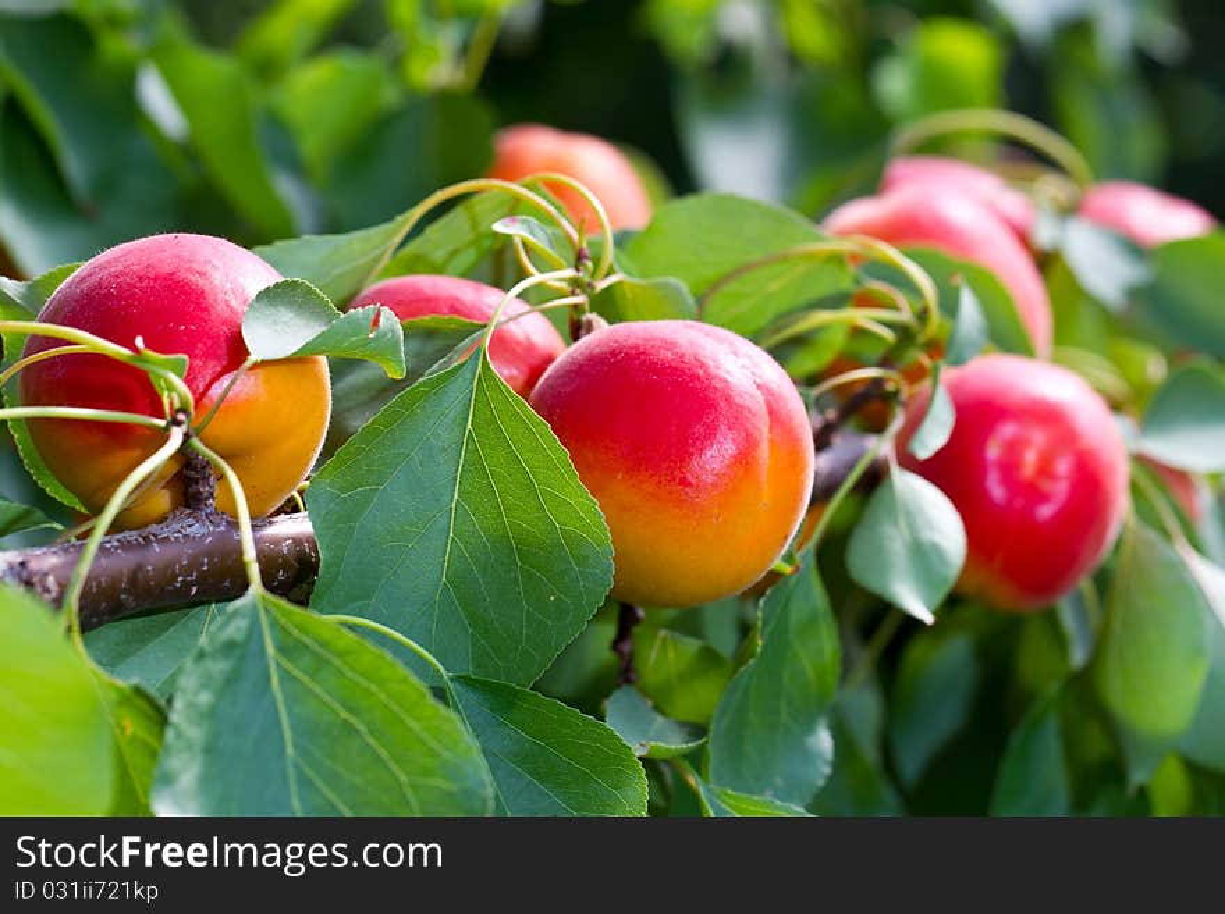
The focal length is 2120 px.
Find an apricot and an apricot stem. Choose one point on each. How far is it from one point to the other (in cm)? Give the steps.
Apricot: at (215, 348), depth ≈ 32.9 cm
Apricot stem: at (112, 515), depth ≈ 30.2 cm
Gap in the image plane ≈ 2.7 cm
Depth gap = 32.9 - 30.2 = 2.7 cm
Total distance = √(gap in the image plane² + depth gap²) = √(2.7² + 2.7²) = 3.8 cm
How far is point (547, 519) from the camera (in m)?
0.337
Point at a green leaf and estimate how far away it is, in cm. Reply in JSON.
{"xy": [309, 728], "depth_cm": 29.8}
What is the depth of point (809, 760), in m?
0.398
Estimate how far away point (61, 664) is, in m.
0.286
